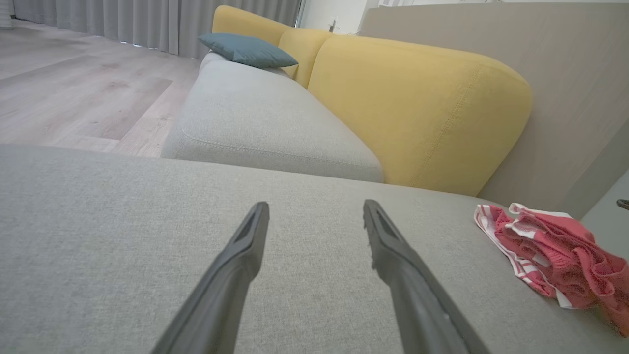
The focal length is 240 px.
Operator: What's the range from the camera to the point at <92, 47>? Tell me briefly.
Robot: It's 2.176 m away.
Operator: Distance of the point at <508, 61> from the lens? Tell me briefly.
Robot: I'd say 0.743 m.
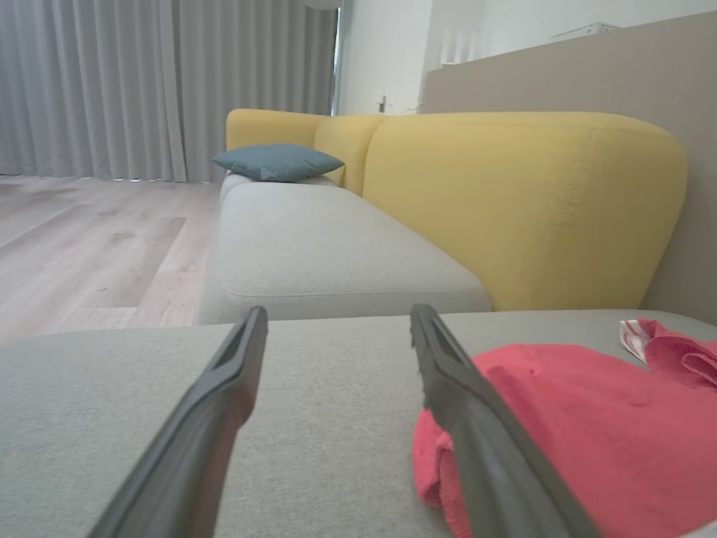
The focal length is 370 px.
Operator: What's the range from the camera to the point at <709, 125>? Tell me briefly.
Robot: It's 0.709 m away.
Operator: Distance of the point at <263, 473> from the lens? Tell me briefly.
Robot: I'd say 0.244 m.
